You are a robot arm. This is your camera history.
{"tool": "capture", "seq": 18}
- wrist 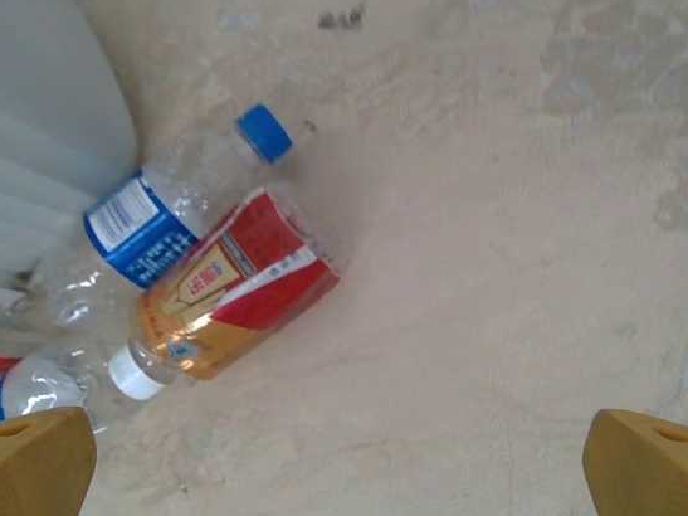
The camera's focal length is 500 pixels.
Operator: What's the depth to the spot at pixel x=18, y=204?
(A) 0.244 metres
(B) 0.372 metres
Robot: (A) 0.244 metres
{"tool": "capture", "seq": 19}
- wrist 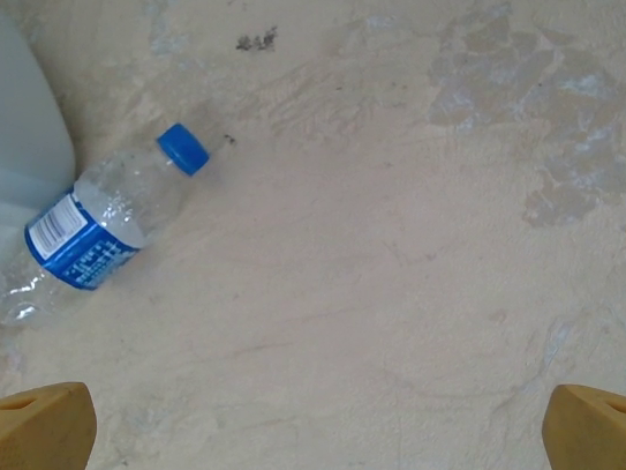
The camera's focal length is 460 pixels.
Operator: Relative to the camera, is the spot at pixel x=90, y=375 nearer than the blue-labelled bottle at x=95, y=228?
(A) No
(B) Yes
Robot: (A) No
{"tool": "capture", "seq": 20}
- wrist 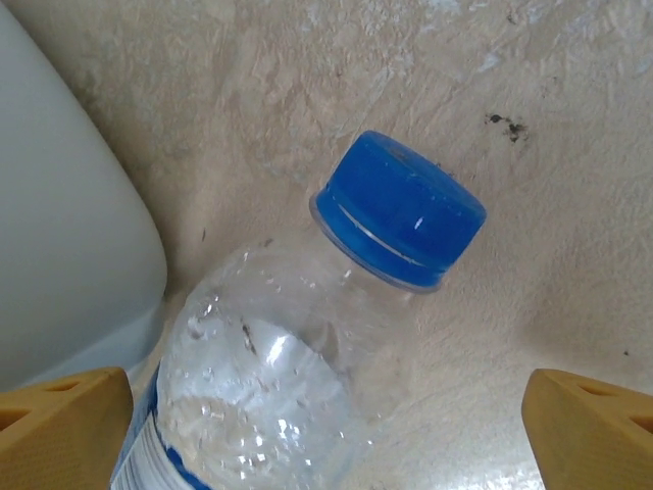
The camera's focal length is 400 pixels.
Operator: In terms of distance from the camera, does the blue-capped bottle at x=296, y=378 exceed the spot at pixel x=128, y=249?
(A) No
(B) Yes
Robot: (A) No
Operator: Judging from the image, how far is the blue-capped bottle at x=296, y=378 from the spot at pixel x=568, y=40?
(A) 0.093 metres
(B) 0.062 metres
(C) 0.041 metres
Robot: (A) 0.093 metres
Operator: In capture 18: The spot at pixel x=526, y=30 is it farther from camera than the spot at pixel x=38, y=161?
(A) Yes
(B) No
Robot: (A) Yes
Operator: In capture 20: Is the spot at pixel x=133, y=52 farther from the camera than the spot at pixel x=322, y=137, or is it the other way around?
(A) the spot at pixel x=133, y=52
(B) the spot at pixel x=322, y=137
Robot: (A) the spot at pixel x=133, y=52
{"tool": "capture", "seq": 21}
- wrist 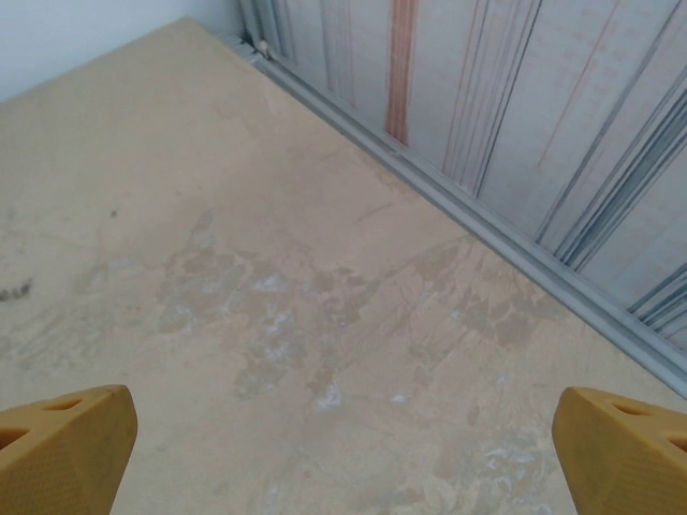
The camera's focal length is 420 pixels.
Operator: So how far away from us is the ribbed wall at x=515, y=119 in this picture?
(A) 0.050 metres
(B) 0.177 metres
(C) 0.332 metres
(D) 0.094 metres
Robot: (C) 0.332 metres
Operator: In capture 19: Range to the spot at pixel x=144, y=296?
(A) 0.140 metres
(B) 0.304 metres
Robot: (B) 0.304 metres
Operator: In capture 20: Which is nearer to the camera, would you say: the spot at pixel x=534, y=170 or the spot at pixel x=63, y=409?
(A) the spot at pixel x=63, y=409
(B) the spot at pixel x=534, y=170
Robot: (A) the spot at pixel x=63, y=409
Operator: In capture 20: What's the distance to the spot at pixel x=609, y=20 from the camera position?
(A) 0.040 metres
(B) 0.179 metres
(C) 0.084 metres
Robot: (C) 0.084 metres
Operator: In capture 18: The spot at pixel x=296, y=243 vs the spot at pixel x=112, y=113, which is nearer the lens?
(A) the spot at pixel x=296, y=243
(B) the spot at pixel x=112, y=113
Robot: (A) the spot at pixel x=296, y=243
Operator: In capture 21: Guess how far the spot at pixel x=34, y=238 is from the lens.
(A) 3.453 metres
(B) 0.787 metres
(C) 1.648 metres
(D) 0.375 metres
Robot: (D) 0.375 metres
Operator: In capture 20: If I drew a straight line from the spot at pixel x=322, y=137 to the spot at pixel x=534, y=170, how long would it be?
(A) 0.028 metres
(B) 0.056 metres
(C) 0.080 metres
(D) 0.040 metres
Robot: (B) 0.056 metres
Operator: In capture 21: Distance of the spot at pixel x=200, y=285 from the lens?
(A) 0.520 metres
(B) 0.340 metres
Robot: (B) 0.340 metres
